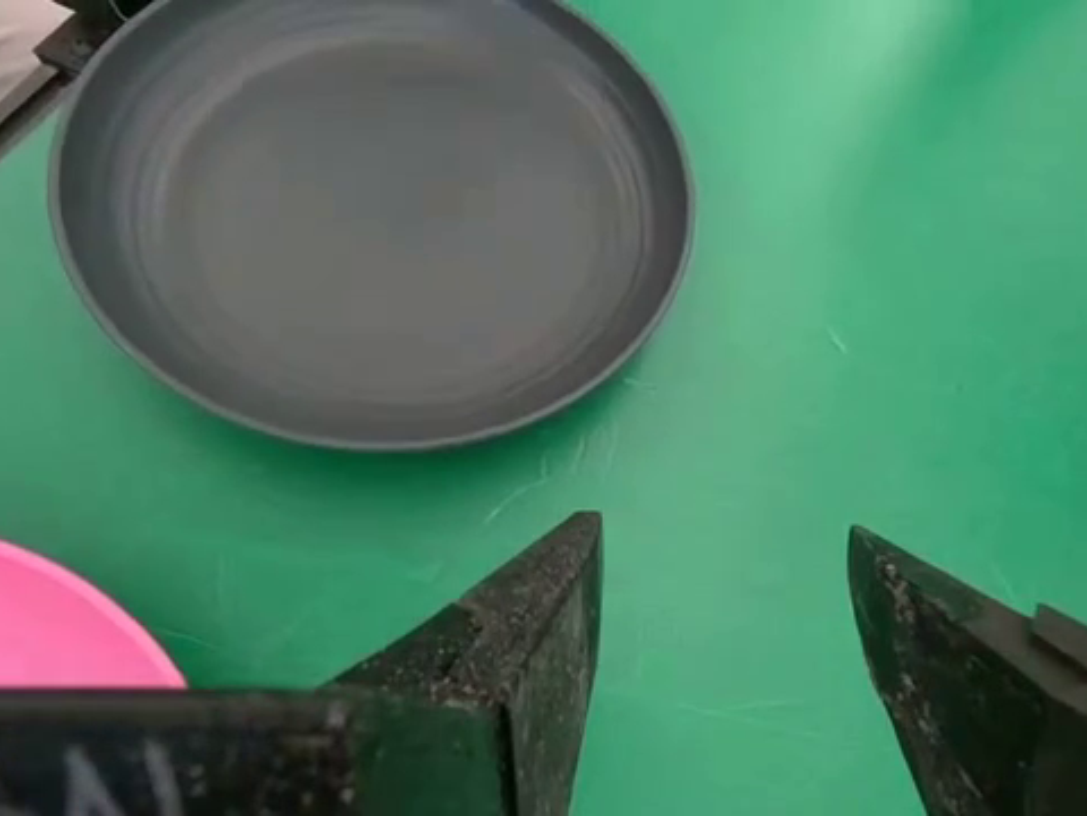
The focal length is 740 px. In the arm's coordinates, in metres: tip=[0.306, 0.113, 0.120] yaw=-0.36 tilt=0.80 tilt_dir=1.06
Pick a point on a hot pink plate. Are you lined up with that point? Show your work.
Hot pink plate: at (19, 624)
Going straight down, the gripper lands at: (619, 640)
Offset right in the image ≈ -0.149 m
Offset up in the image ≈ -0.003 m
Image right, in the arm's axes = (cos(yaw), sin(yaw)) = (cos(-0.36), sin(-0.36)) = (0.936, -0.352)
Image up, in the arm's axes = (-sin(yaw), cos(yaw)) = (0.352, 0.936)
Move = offset right * image right + offset up * image up = -0.149 * (0.936, -0.352) + (-0.003) * (0.352, 0.936) = (-0.141, 0.050) m
New position = tip + move = (0.306, 0.113) + (-0.141, 0.050) = (0.165, 0.163) m
Distance to move = sqrt((-0.141)^2 + 0.050^2) = 0.150 m
Lined up (within 0.02 m)? 0.150 >= 0.02, so no
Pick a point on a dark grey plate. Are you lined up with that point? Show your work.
Dark grey plate: at (372, 189)
Going straight down, the gripper lands at: (619, 640)
Offset right in the image ≈ -0.088 m
Offset up in the image ≈ 0.144 m
Image right, in the arm's axes = (cos(yaw), sin(yaw)) = (cos(-0.36), sin(-0.36)) = (0.936, -0.352)
Image up, in the arm's axes = (-sin(yaw), cos(yaw)) = (0.352, 0.936)
Move = offset right * image right + offset up * image up = -0.088 * (0.936, -0.352) + 0.144 * (0.352, 0.936) = (-0.032, 0.166) m
New position = tip + move = (0.306, 0.113) + (-0.032, 0.166) = (0.274, 0.279) m
Distance to move = sqrt((-0.032)^2 + 0.166^2) = 0.169 m
Lined up (within 0.02 m)? 0.169 >= 0.02, so no
